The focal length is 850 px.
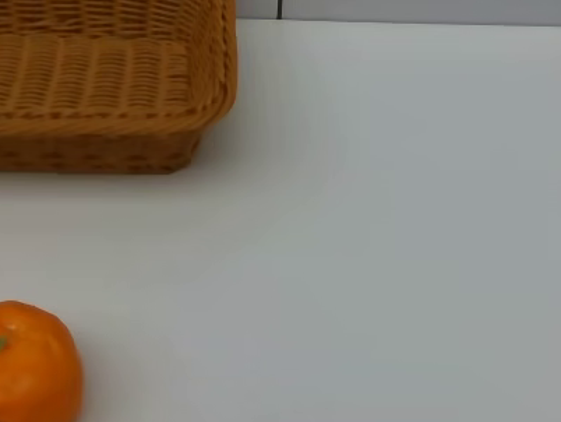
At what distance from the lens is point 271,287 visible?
0.48 meters

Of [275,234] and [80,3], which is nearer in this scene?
[275,234]

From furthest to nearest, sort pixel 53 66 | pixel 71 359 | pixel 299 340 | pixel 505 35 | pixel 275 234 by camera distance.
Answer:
pixel 505 35 → pixel 53 66 → pixel 275 234 → pixel 299 340 → pixel 71 359

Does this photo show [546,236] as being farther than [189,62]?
No

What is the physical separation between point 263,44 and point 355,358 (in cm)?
28.6

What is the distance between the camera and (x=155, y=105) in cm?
56.8

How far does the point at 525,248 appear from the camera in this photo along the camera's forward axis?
0.51 meters

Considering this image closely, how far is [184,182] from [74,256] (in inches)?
3.40

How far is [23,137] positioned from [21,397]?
0.17 m

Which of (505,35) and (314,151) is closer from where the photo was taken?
(314,151)

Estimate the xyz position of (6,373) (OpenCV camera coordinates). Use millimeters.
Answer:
(-121, 72, 376)

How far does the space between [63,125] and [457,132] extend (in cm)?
26.3

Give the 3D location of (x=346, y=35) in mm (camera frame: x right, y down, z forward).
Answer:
(50, -133, 653)

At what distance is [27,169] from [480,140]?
295 mm

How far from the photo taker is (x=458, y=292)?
47.9cm

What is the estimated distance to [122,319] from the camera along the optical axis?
455 millimetres

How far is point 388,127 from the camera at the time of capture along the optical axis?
579 millimetres

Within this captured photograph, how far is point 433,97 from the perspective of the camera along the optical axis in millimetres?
605

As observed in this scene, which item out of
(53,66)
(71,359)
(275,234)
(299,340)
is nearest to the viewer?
(71,359)

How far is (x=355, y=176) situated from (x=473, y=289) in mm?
110

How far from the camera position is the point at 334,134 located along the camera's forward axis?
0.57 m

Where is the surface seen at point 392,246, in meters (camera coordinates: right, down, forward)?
(0.066, 0.021, 0.502)

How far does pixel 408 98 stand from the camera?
0.60m
